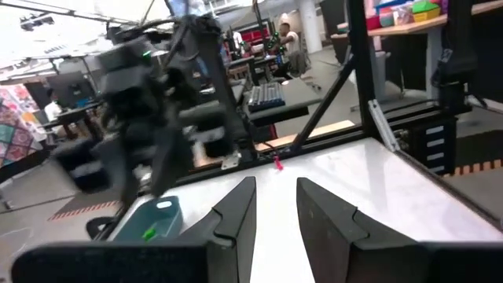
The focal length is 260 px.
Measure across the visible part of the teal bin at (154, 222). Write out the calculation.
Real size ≈ 12.1 cm
Edge pixels: (123, 226), (181, 215)
Apparent size = √((181 - 123)² + (226 - 215)²) = 59 px
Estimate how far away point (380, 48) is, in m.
3.352
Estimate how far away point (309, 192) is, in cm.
8.9
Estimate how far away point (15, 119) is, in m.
4.805
